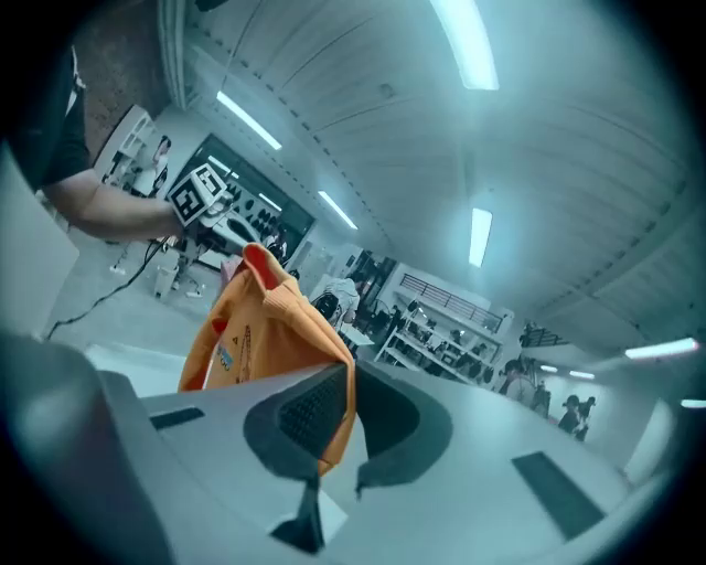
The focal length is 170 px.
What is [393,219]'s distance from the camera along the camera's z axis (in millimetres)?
3032

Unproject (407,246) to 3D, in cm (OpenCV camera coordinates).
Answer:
(131.4, -79.5, 372.7)

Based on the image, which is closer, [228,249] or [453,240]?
[228,249]

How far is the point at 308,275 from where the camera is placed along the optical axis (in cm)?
476.2

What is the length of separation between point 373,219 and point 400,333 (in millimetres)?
2534

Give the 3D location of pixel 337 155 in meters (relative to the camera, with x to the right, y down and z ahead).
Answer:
(-0.207, -1.843, 2.099)

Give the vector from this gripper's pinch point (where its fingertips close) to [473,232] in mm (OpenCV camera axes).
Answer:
(1337, -579, 1426)

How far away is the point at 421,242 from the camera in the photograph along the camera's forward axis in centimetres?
318.1

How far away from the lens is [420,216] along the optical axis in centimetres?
247.1

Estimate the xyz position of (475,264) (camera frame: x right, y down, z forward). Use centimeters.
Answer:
(176.9, -23.3, 203.5)

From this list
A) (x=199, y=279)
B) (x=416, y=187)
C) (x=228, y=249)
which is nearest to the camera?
(x=228, y=249)

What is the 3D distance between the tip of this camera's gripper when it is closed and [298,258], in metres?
4.84

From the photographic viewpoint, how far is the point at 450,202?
1803mm

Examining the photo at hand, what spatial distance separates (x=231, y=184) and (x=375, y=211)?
11.208ft

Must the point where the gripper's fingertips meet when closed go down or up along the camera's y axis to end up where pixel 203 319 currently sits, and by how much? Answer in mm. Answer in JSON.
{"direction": "down", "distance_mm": 443}

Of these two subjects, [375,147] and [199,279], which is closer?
[375,147]

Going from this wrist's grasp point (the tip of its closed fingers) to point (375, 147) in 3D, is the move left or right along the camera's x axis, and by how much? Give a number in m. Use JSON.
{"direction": "right", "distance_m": 0.295}

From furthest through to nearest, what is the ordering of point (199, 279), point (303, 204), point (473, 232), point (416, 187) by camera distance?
point (303, 204) → point (199, 279) → point (416, 187) → point (473, 232)

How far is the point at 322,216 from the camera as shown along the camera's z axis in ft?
15.97

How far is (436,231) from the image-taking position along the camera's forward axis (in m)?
2.55

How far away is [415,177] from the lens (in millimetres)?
1775

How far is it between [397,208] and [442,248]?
1.18 metres

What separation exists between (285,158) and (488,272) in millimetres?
4515

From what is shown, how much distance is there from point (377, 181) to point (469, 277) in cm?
275.2

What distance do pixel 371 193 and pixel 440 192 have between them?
1227mm

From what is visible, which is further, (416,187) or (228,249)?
(416,187)

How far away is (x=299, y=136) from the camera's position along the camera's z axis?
1833 mm
